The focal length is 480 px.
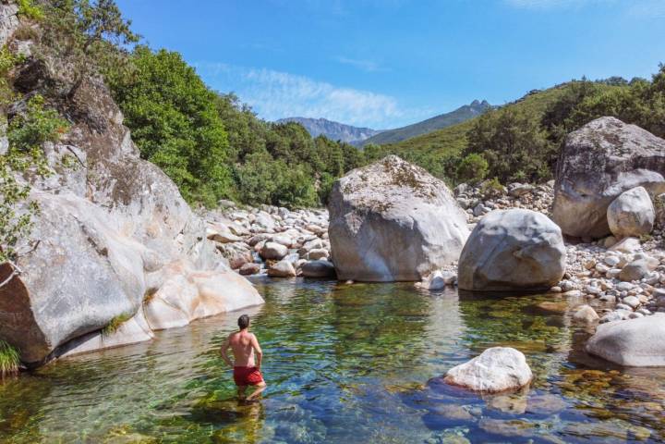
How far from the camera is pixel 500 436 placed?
7.07 meters

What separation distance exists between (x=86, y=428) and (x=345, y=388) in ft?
14.9

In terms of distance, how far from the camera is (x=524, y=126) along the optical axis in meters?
55.3

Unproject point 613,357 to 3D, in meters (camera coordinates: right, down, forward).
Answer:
(6.04, 2.91, 10.31)

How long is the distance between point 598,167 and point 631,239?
4364 mm

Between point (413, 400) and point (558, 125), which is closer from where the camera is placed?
point (413, 400)

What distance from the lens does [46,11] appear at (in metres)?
28.3

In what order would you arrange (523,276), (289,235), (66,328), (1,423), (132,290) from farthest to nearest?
(289,235) → (523,276) → (132,290) → (66,328) → (1,423)

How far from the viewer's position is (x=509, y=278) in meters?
18.8

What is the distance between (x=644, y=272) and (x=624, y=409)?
11.1m

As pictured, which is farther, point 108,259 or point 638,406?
point 108,259

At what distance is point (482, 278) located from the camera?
1927 centimetres

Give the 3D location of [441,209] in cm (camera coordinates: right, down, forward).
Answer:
(548, -62, 2402)

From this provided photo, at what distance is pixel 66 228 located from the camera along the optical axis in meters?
11.8

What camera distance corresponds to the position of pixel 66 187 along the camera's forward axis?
50.5 ft

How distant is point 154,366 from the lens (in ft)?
36.0

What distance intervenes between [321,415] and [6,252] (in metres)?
7.31

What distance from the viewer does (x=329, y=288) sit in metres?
22.5

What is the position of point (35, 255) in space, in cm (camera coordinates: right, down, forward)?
(-659, 75, 1066)

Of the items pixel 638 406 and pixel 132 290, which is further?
pixel 132 290

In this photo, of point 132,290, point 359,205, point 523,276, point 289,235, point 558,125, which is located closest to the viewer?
point 132,290

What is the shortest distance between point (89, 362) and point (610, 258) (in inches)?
742

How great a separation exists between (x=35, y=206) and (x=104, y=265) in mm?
2561
